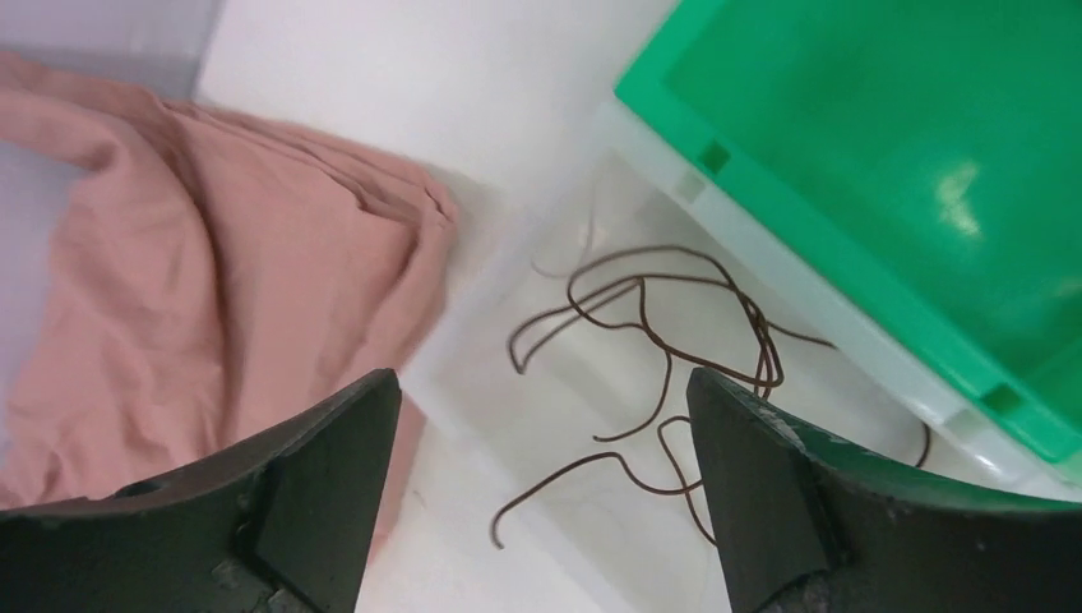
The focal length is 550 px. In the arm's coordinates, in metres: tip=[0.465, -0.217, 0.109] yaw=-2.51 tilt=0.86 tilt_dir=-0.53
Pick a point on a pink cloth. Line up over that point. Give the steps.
Pink cloth: at (253, 236)
Where the gripper would land: (641, 328)
Gap right in the image ≈ -0.220 m
Gap up in the image ≈ 0.042 m
Image right, in the arm's axes = (cos(yaw), sin(yaw)) = (cos(-2.51), sin(-2.51)) = (-0.807, -0.590)
Image up, in the arm's axes = (-sin(yaw), cos(yaw)) = (0.590, -0.807)
Move = gap right · image right + gap up · image up = -0.220 · (-0.807, -0.590) + 0.042 · (0.590, -0.807) = (0.202, 0.096) m
Target = tip + move = (0.465, -0.217) + (0.202, 0.096) = (0.667, -0.121) m
Distance to move = √(0.202² + 0.096²) = 0.224 m
Lined up before the move (within 0.02 m)? 0.224 ≥ 0.02, so no
